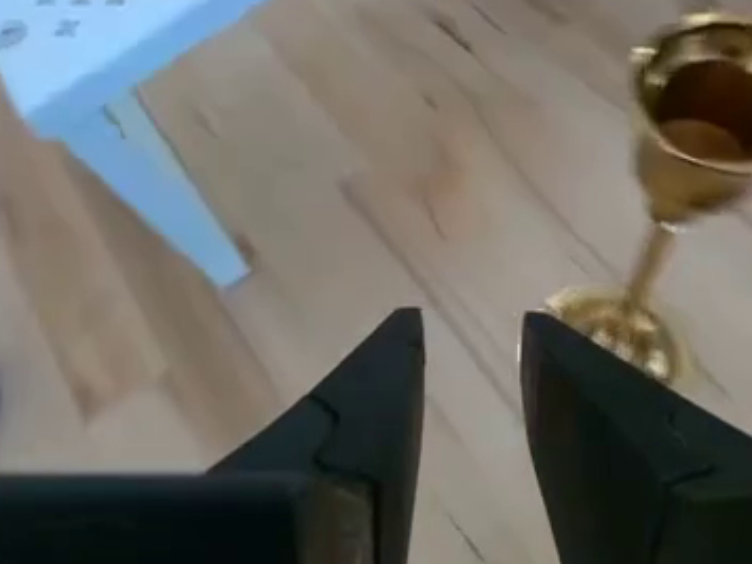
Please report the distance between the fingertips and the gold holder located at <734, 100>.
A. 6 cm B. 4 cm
A. 6 cm
